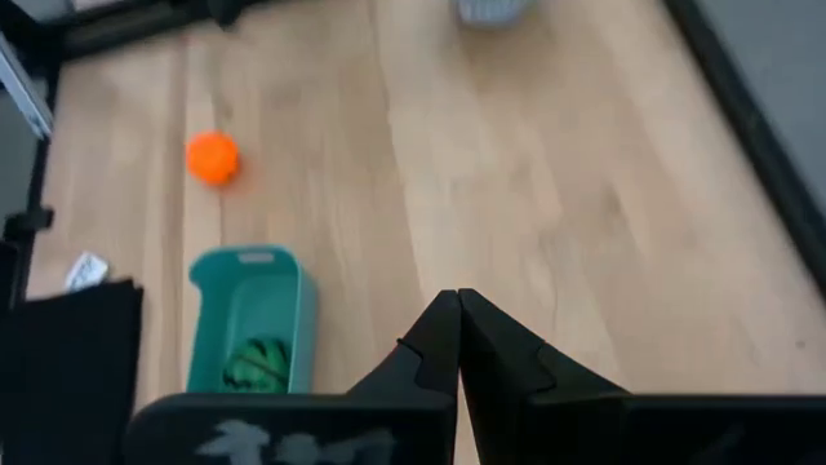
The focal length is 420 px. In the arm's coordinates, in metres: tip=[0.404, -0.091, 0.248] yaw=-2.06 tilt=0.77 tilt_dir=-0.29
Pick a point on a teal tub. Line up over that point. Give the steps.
Teal tub: at (253, 283)
Spot straight below the gripper: (486, 372)
Error right in the picture: about -0.211 m
Error up in the picture: about 0.082 m
Picture right, in the arm's axes = (cos(yaw), sin(yaw)) = (cos(-2.06), sin(-2.06)) = (-0.470, -0.883)
Picture up, in the arm's axes = (-sin(yaw), cos(yaw)) = (0.883, -0.470)
Move = error right * picture right + error up * picture up = -0.211 * (-0.470, -0.883) + 0.082 * (0.883, -0.470) = (0.172, 0.148) m
Goal = tip + move = (0.404, -0.091) + (0.172, 0.148) = (0.576, 0.057) m
Length of the move = sqrt(0.172^2 + 0.148^2) = 0.227 m
Lined up before moving (within 0.02 m)? 0.227 >= 0.02, so no
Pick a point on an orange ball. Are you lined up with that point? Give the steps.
Orange ball: at (213, 149)
Spot straight below the gripper: (486, 372)
Error right in the picture: about -0.253 m
Error up in the picture: about 0.212 m
Picture right, in the arm's axes = (cos(yaw), sin(yaw)) = (cos(-2.06), sin(-2.06)) = (-0.470, -0.883)
Picture up, in the arm's axes = (-sin(yaw), cos(yaw)) = (0.883, -0.470)
Move = error right * picture right + error up * picture up = -0.253 * (-0.470, -0.883) + 0.212 * (0.883, -0.470) = (0.306, 0.124) m
Goal = tip + move = (0.404, -0.091) + (0.306, 0.124) = (0.710, 0.033) m
Length of the move = sqrt(0.306^2 + 0.124^2) = 0.330 m
Lined up (within 0.02 m)? 0.330 >= 0.02, so no
